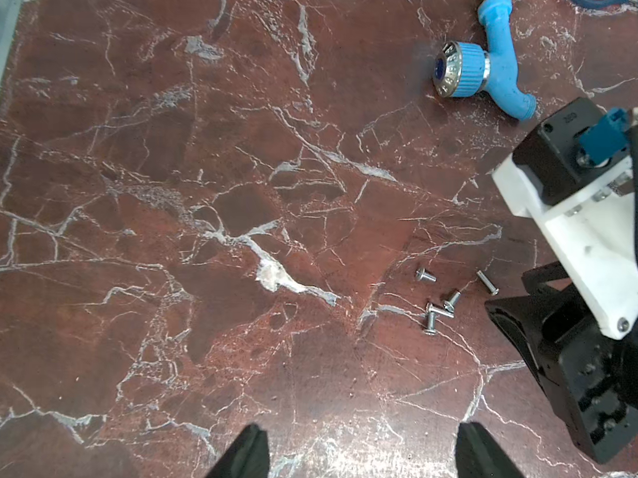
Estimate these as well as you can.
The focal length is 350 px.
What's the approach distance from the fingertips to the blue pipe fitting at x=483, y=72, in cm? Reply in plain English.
The forward offset of the blue pipe fitting at x=483, y=72 from the gripper's fingertips along the gripper's pointing direction is 23.9 centimeters.

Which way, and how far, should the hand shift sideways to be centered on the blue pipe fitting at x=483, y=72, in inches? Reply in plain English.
The lateral move that lines the hand up with the blue pipe fitting at x=483, y=72 is 3.8 inches to the right.

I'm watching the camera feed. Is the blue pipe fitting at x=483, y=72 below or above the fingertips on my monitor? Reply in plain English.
In the picture, the blue pipe fitting at x=483, y=72 is above the fingertips.

